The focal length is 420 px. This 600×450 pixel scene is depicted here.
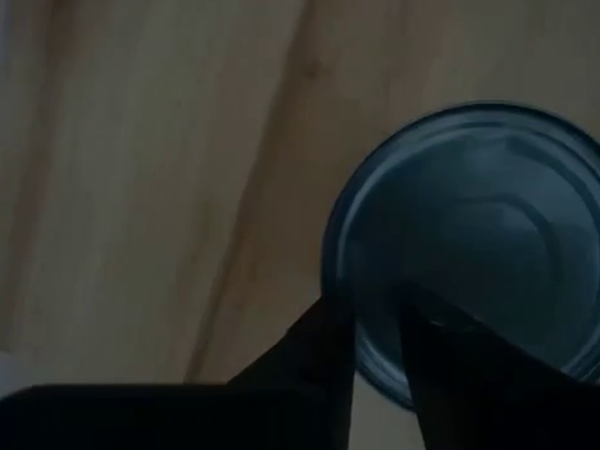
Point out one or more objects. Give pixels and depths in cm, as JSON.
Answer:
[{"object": "silver-blue tin", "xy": [491, 246], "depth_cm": 10.0}]

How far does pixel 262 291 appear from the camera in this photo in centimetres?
14.0

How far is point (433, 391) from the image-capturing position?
0.244ft

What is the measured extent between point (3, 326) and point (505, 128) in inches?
6.75

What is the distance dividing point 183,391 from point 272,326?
10.6 cm

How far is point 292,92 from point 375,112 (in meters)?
0.027

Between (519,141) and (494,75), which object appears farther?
(494,75)

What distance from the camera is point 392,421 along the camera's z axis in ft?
0.456

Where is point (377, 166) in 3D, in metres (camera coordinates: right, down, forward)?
(0.019, -0.015, 0.102)

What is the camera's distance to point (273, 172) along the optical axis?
0.136 m

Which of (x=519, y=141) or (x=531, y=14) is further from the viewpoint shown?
(x=531, y=14)

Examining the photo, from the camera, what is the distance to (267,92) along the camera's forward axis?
0.134 meters

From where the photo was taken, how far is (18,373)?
15.3cm

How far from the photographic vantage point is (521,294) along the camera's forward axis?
9.9cm

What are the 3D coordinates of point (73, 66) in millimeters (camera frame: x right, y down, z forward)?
(-72, -51, 141)

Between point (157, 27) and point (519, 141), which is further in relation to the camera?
point (157, 27)

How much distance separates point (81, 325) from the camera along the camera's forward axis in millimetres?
149

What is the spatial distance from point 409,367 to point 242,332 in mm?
68
